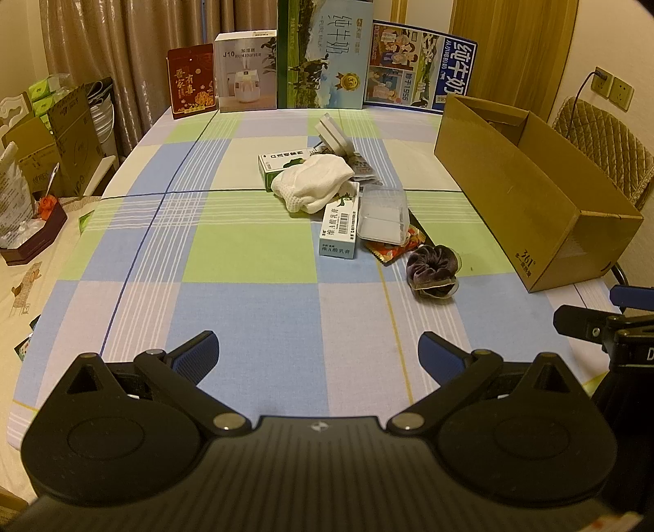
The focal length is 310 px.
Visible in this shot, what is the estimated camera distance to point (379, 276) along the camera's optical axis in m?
0.326

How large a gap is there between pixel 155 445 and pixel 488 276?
1.223 feet

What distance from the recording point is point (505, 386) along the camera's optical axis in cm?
7.7

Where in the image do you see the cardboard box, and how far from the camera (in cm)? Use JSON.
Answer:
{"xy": [531, 196], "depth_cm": 29.2}

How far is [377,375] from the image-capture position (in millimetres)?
248

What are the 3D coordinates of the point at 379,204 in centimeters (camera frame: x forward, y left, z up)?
(40.6, -8.2, 7.5)

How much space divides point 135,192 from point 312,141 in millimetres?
319

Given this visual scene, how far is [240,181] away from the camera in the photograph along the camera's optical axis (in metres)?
0.435

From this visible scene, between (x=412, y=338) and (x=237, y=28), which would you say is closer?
(x=412, y=338)

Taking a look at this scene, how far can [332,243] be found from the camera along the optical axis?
0.328m

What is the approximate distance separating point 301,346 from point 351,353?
0.045 metres

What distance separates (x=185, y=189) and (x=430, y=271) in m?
0.355

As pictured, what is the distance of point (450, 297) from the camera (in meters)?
0.308

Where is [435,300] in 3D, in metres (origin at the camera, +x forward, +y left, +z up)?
(0.304, -0.123, -0.043)

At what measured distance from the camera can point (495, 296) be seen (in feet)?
1.016

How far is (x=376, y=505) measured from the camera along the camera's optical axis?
0.124 ft

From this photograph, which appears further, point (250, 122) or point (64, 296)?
point (250, 122)

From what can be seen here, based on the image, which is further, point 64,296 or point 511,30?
point 511,30
